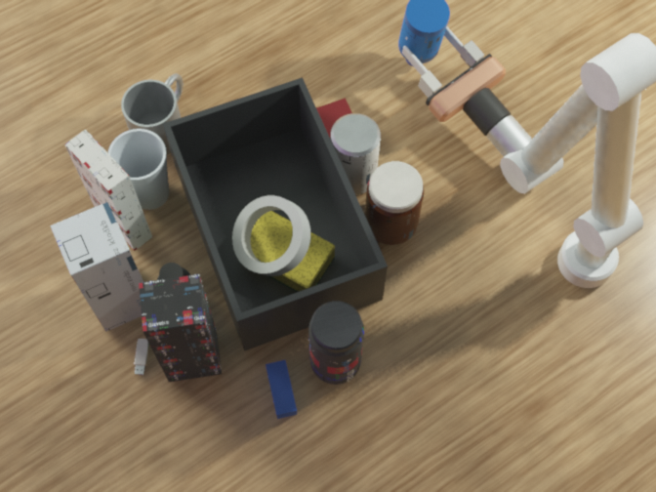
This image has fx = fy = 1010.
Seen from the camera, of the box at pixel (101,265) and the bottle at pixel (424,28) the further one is the bottle.
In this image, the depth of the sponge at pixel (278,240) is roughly 4.5 feet.
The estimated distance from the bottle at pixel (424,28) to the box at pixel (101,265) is 1.8 feet.
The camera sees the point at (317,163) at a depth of 4.8 feet.
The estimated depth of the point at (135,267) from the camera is 4.0 feet.
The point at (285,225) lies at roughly 4.5 feet from the camera.
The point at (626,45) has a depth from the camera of 3.5 feet.
